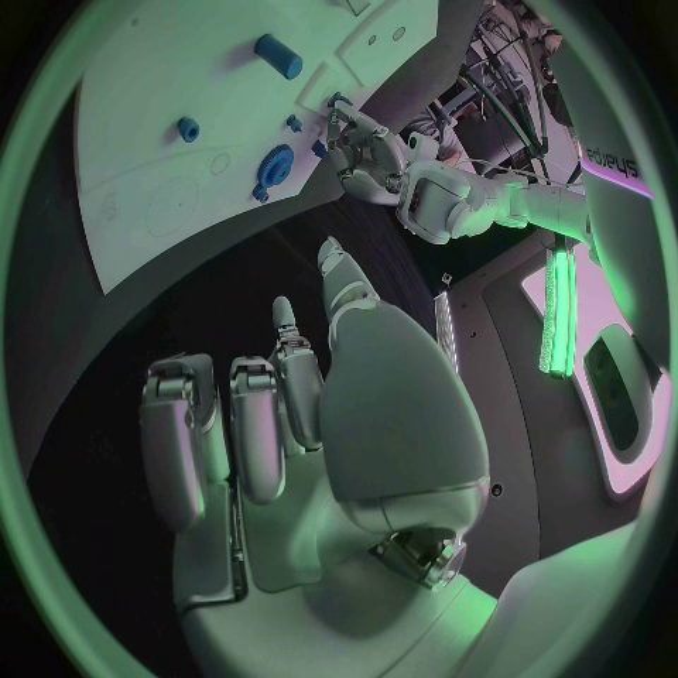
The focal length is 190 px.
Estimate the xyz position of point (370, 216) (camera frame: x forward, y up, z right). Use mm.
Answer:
(1930, 1088, 405)

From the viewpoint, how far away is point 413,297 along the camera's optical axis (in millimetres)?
2025

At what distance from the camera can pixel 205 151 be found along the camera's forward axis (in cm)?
12.0

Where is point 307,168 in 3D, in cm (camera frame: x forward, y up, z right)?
(31.8, 27.0, -5.4)

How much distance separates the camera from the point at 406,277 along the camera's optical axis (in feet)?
6.764

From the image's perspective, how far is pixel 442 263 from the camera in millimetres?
2407

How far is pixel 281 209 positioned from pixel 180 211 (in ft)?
0.939

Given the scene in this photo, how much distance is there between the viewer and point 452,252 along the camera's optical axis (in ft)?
7.615

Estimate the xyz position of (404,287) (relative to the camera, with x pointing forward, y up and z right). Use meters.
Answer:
(1.926, 0.441, 0.752)

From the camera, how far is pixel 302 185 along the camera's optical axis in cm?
36.4

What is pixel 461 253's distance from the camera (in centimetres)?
228.8

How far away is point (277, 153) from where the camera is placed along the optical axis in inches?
7.88

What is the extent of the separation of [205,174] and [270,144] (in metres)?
0.093

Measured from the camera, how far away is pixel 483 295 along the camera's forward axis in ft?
5.956

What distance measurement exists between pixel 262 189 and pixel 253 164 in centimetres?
4.8

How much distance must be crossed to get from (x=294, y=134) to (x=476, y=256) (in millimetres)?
3025

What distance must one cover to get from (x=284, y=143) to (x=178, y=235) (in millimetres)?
171

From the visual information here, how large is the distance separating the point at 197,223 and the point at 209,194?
38mm
